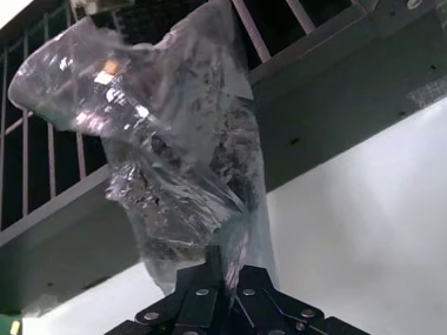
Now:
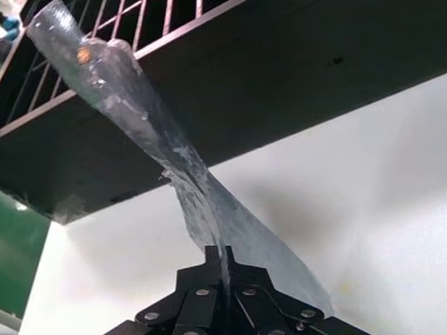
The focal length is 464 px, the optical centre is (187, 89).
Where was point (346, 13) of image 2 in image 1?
[298, 107]
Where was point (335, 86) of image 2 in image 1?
[292, 158]
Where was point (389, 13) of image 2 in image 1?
[338, 98]
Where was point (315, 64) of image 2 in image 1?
[272, 147]
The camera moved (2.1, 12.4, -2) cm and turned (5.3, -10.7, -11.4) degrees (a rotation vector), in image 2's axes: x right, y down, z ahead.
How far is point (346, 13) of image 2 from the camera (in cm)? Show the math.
Same point in image 1: (298, 107)
Lens distortion: small
Without the rotation = (298, 107) rotated by (-5.3, 10.7, 11.4) degrees = (385, 185)
Disparity in y = 185 − 13 = 172 px
Pixels from centre = 185 − 89 = 96 px
Depth = (focal length × move down − pixels from centre × move ahead) ÷ disparity = (464 × 12.4 − 96 × (-2)) ÷ 172 = (5753.6 − (-192)) ÷ 172 = 5945.6 ÷ 172 = 34.6 cm
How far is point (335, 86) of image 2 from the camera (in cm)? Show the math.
Same point in image 1: (292, 158)
Lens distortion: small
Without the rotation = (292, 158) rotated by (-5.3, 10.7, 11.4) degrees = (369, 238)
Disparity in y = 238 − 86 = 152 px
Pixels from centre = 238 − 89 = 149 px
Depth = (focal length × move down − pixels from centre × move ahead) ÷ disparity = (464 × 12.4 − 149 × (-2)) ÷ 152 = (5753.6 − (-298)) ÷ 152 = 6051.6 ÷ 152 = 39.8 cm
